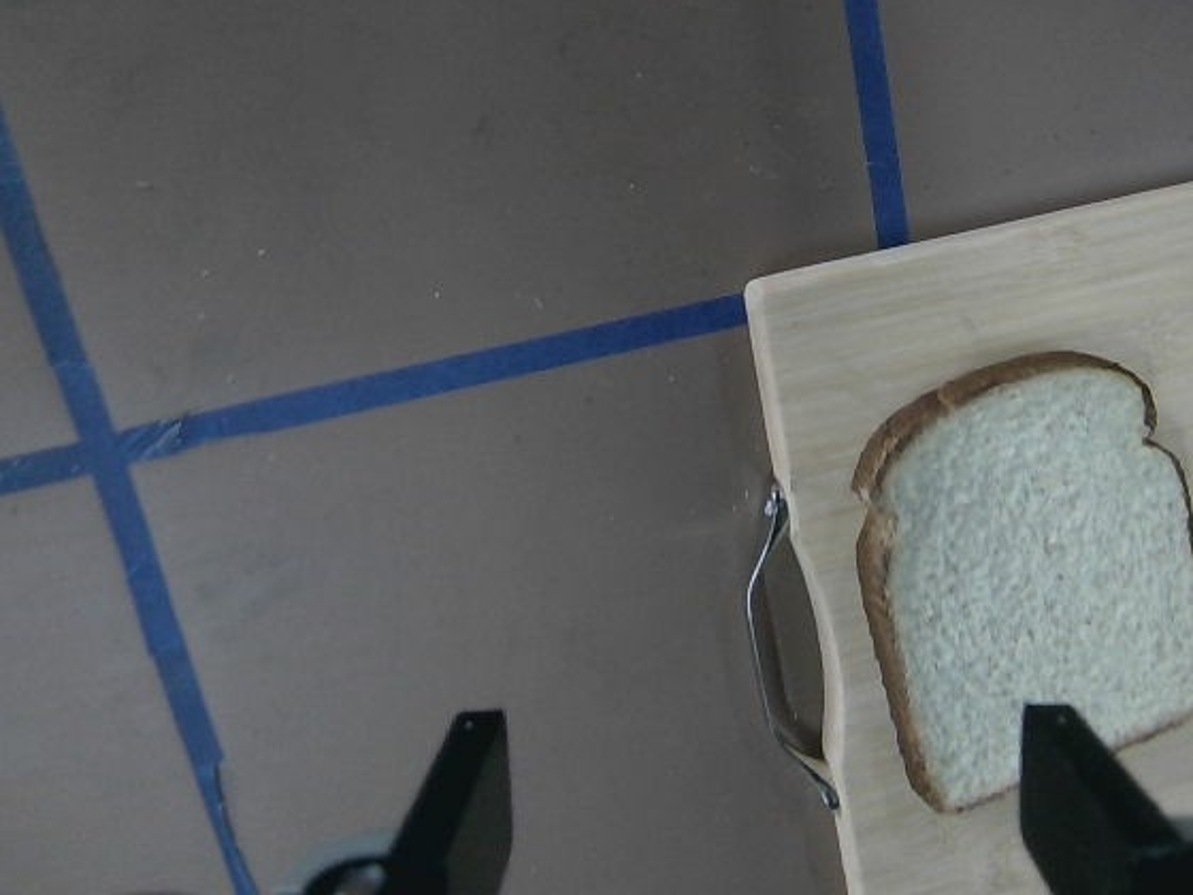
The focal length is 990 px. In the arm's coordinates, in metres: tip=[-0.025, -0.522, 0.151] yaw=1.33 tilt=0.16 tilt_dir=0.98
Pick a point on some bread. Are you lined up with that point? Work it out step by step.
Bread: at (1030, 563)
Spot straight below the gripper: (651, 492)
Gap right in the picture ≈ 0.115 m
Gap up in the picture ≈ -0.023 m
Picture right, in the arm's axes = (cos(yaw), sin(yaw)) = (cos(1.33), sin(1.33)) = (0.238, 0.971)
Picture up, in the arm's axes = (-sin(yaw), cos(yaw)) = (-0.971, 0.238)
Move = gap right × picture right + gap up × picture up = 0.115 × (0.238, 0.971) + (-0.023) × (-0.971, 0.238) = (0.050, 0.106) m
New position = tip + move = (-0.025, -0.522) + (0.050, 0.106) = (0.025, -0.416) m
Distance to move = √(0.050² + 0.106²) = 0.117 m
Lined up (within 0.02 m)? 0.117 ≥ 0.02, so no
